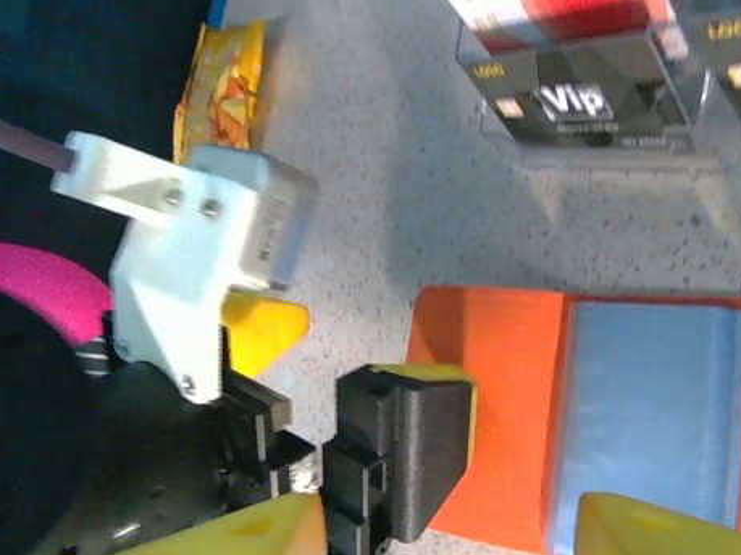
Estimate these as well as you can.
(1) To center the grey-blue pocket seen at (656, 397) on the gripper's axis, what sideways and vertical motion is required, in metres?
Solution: 0.072 m to the right, 0.055 m down.
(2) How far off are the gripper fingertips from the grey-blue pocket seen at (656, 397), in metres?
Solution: Approximately 0.141 m.
